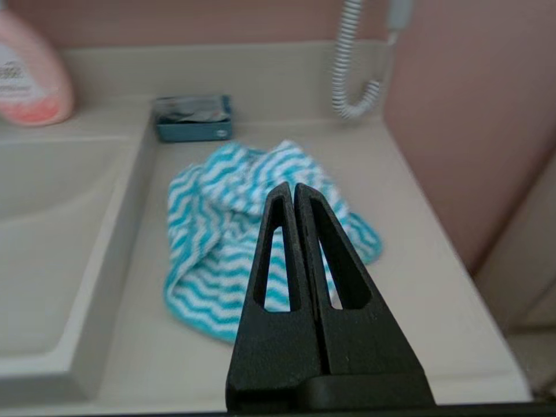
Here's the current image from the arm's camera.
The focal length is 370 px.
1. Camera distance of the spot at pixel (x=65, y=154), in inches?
It's 19.0 inches away.
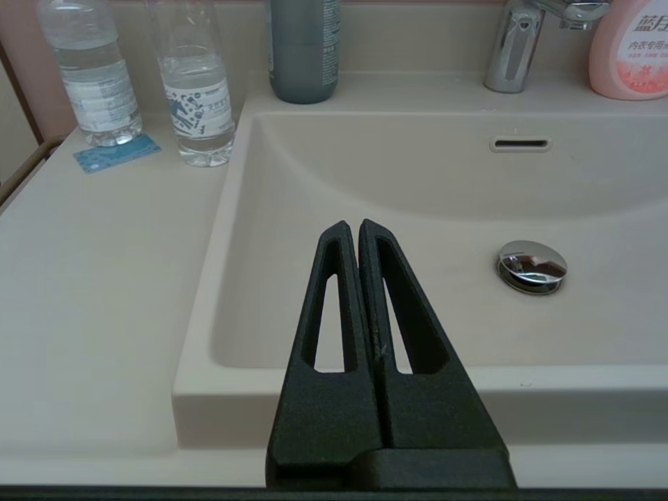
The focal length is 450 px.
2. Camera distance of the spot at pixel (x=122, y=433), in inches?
It's 10.2 inches away.
